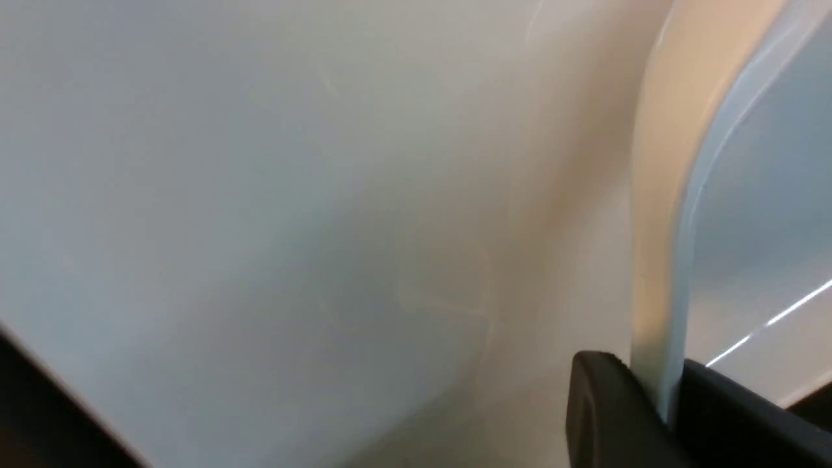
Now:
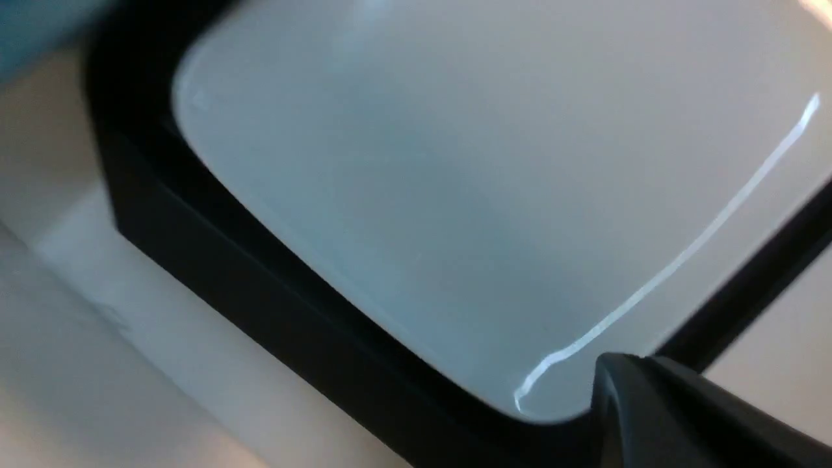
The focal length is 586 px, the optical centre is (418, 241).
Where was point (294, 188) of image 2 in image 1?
out of view
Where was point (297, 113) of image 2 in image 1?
out of view
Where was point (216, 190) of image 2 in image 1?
out of view
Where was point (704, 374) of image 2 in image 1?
out of view
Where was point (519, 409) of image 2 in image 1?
out of view
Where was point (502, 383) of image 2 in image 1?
out of view
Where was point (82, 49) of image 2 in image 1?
out of view
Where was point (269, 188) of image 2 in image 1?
out of view
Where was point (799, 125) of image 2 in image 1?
out of view
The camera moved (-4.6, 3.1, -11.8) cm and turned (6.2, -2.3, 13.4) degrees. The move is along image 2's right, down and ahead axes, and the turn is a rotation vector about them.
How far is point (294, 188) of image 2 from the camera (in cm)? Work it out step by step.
In image 1: out of view, so can't triangulate
Estimated depth: about 23.8 cm
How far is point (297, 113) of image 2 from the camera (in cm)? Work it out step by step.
In image 1: out of view, so can't triangulate
Estimated depth: about 23.7 cm
